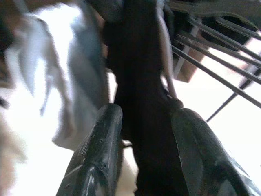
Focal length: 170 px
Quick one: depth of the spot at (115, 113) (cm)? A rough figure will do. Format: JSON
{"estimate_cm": 8}
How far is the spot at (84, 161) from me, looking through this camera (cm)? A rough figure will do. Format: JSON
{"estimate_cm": 6}
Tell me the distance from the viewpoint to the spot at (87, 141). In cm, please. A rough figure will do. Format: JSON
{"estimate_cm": 6}
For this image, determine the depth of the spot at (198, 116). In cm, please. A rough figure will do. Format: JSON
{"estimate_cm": 8}
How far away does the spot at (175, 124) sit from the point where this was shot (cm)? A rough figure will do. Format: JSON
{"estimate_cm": 10}
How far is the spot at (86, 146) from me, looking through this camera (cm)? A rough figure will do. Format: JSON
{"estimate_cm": 6}
